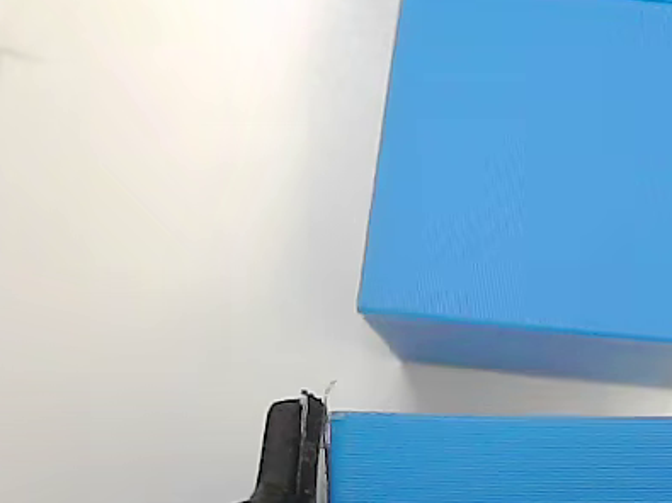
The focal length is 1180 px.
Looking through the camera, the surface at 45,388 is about 223 mm away.
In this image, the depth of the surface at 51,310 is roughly 227 mm.
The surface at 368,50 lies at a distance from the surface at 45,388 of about 93 mm.
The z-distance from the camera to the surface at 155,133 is 233 mm.
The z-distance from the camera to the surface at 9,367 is 225 mm.
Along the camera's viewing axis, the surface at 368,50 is 232 mm out.
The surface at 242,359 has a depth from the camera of 220 mm.
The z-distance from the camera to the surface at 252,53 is 234 mm.
